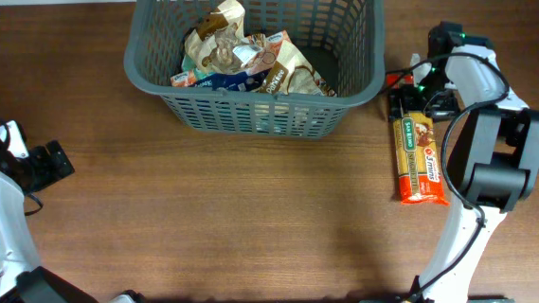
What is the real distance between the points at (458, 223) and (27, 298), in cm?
53.4
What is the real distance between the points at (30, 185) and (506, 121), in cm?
69.9
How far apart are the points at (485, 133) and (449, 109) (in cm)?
34.3
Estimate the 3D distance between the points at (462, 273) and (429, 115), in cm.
34.5
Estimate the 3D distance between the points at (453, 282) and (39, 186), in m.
0.672
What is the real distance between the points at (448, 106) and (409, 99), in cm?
7.9
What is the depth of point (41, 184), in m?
0.716
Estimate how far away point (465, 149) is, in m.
0.569
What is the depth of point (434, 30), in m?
0.833
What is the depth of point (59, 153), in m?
0.744
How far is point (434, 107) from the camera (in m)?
0.859
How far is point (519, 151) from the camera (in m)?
0.585
